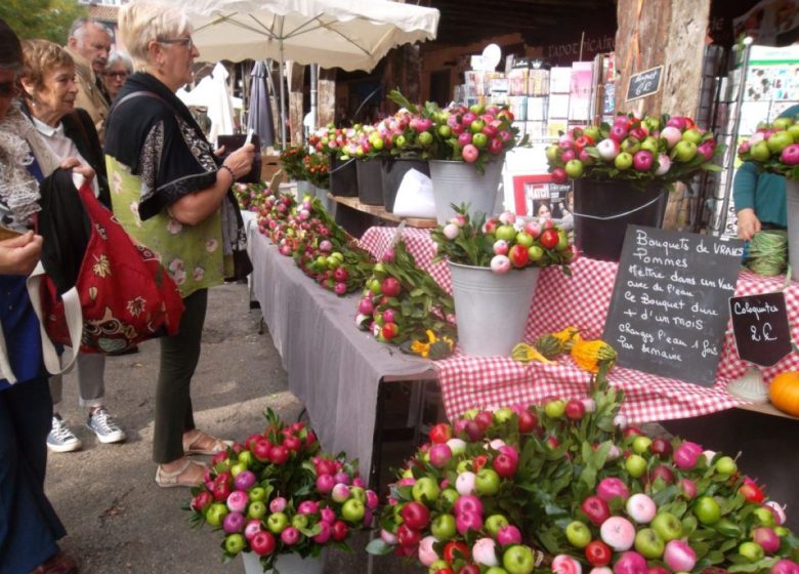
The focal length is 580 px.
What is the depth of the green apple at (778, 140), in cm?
153.7
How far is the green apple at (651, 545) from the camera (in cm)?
103.6
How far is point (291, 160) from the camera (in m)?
4.496
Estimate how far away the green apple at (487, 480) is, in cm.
119.1
